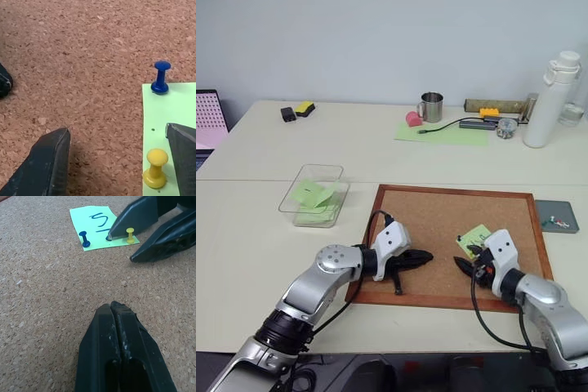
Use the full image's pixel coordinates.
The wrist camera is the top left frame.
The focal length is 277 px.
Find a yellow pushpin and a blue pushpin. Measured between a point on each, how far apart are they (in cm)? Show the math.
Yellow pushpin: at (156, 167), depth ~ 9.0 cm
Blue pushpin: at (160, 75), depth ~ 11.6 cm
Offset in the image plane ~ 3.4 cm
Depth offset = 11.6 - 9.0 = 2.6 cm
Straight-line distance = sqrt(offset in the image plane**2 + depth offset**2) = sqrt(3.4**2 + 2.6**2) = 4.3 cm
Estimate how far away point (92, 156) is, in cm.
10.7
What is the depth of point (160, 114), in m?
0.11
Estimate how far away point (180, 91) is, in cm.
12.1
